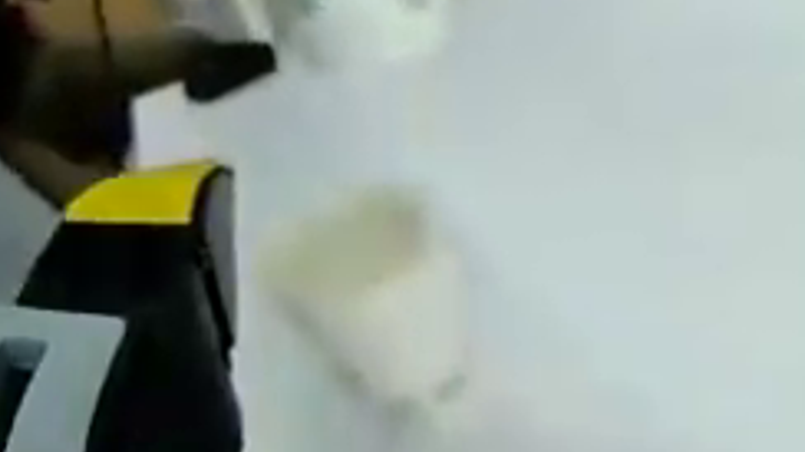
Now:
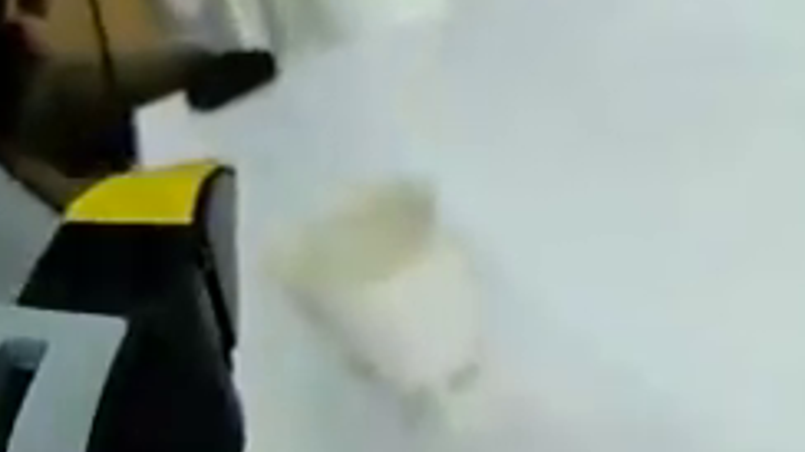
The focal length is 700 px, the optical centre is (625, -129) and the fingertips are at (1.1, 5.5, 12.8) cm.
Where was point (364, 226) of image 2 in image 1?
[358, 231]
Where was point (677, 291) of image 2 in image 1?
[674, 299]
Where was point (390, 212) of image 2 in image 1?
[381, 220]
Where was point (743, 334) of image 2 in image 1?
[739, 345]
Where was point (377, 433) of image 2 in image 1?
[361, 443]
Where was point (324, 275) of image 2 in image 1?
[317, 282]
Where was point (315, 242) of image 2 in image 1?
[310, 245]
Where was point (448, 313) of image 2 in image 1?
[437, 321]
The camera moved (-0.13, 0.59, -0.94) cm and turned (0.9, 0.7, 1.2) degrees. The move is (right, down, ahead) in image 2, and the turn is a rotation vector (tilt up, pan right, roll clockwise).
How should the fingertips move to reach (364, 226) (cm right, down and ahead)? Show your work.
In image 1: (358, 231)
Lens distortion: too large to triangulate
Depth by eye ≈ 23.9 cm
Right of the camera ≈ -10.4 cm
Down from the camera ≈ 14.1 cm
Offset = (right, down, depth) − fingertips = (-10.4, 14.1, 23.9) − (1.1, 5.5, 12.8) = (-11.5, 8.6, 11.1) cm
Would the fingertips close on that exact spot? no
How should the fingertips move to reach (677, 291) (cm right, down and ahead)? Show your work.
In image 1: (674, 299)
Lens distortion: too large to triangulate
Depth by eye ≈ 30.2 cm
Right of the camera ≈ 2.6 cm
Down from the camera ≈ 20.9 cm
Offset = (right, down, depth) − fingertips = (2.6, 20.9, 30.2) − (1.1, 5.5, 12.8) = (1.5, 15.4, 17.4) cm
Would the fingertips close on that exact spot? no
